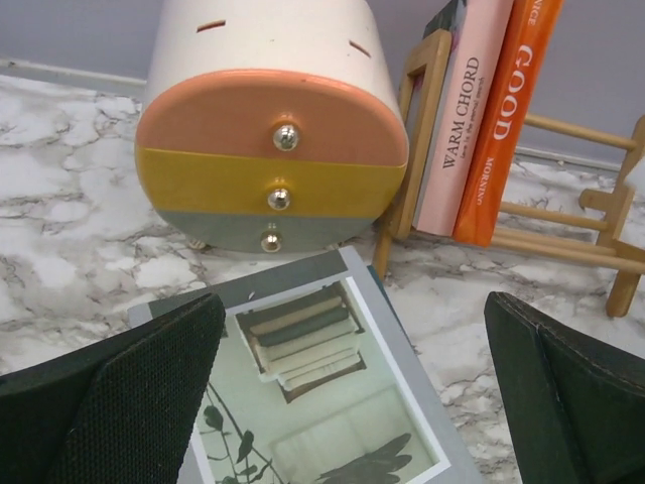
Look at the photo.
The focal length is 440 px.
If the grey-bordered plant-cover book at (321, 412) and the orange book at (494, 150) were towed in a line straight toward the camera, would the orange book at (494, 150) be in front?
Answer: No.
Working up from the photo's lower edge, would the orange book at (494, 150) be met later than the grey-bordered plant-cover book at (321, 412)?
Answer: Yes.
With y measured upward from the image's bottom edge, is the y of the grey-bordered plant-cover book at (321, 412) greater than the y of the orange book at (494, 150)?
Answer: No.
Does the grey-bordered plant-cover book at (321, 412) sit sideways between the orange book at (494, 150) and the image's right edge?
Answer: No.
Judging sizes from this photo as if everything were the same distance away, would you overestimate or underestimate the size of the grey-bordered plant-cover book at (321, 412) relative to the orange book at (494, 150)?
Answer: Overestimate.
